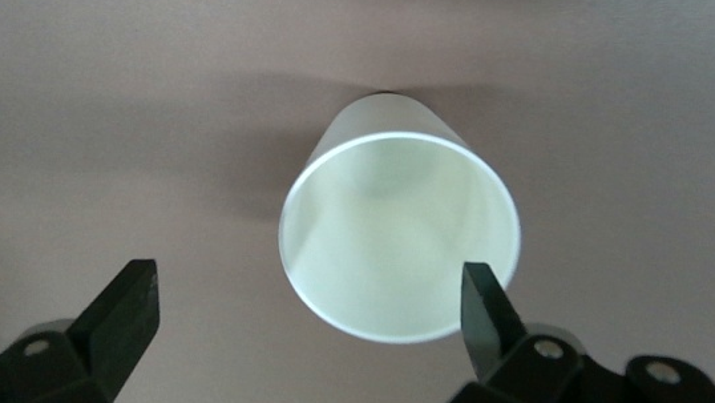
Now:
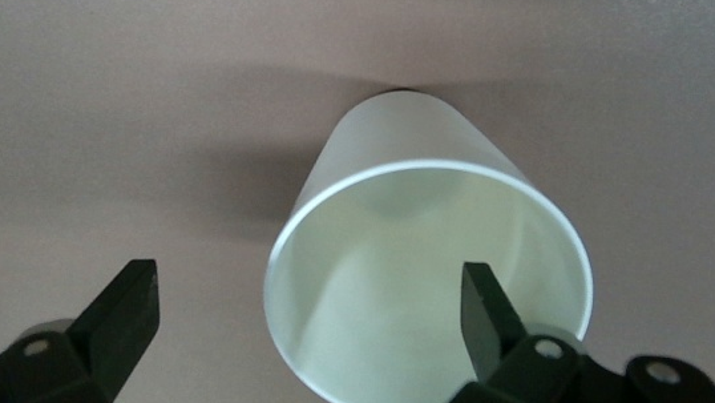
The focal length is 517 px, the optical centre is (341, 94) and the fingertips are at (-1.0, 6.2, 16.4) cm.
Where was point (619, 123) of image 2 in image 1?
[569, 120]
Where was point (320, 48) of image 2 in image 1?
[320, 59]
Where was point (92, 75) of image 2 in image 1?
[134, 80]
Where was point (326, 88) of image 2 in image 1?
[323, 91]
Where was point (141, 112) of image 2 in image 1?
[173, 111]
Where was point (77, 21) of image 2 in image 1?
[124, 37]
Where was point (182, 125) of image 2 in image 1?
[206, 122]
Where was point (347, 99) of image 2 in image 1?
[341, 100]
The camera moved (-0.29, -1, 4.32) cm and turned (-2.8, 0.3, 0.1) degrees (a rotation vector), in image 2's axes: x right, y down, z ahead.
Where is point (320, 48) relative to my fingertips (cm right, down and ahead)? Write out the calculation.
In image 1: (320, 59)
Lens distortion: small
With the camera's turn undone = (320, 59) rotated by (2.8, -0.3, -0.1) degrees = (317, 34)
Parallax in y = 34 − 48 = -14 px
Pixels from centre = 34 − 94 = -60 px
Depth = (focal length × move down − pixels from centre × move ahead) ÷ parallax = (517 × (-1) − (-60) × 4.32) ÷ (-14) = (-517 − (-259.2)) ÷ (-14) = -257.8 ÷ (-14) = 18.4 cm
Right of the camera = (x − centre x) × depth ÷ focal length = (320 − 341) × 18.4 ÷ 517 = -0.7 cm
Down from the camera = (y − centre y) × depth ÷ focal length = (48 − 94) × 18.4 ÷ 517 = -1.6 cm
From the fingertips = (right, down, depth) − fingertips = (-0.7, -1.6, 18.4) − (-1.0, 6.2, 16.4) = (0.3, -7.8, 2.0) cm
Between the fingers? no
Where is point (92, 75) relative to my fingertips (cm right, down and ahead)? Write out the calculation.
In image 1: (134, 80)
Lens distortion: small
With the camera's turn undone = (134, 80) rotated by (2.8, -0.3, -0.1) degrees = (130, 55)
Parallax in x = 130 − 92 = 38 px
Pixels from centre = 130 − 341 = -211 px
Depth = (focal length × move right − pixels from centre × move ahead) ÷ parallax = (517 × (-0.29) − (-211) × 4.32) ÷ 38 = (-149.93 − (-911.52)) ÷ 38 = 761.59 ÷ 38 = 20.0 cm
Right of the camera = (x − centre x) × depth ÷ focal length = (92 − 341) × 20.0 ÷ 517 = -9.6 cm
Down from the camera = (y − centre y) × depth ÷ focal length = (75 − 94) × 20.0 ÷ 517 = -0.7 cm
From the fingertips = (right, down, depth) − fingertips = (-9.6, -0.7, 20.0) − (-1.0, 6.2, 16.4) = (-8.6, -6.9, 3.6) cm
Between the fingers? no
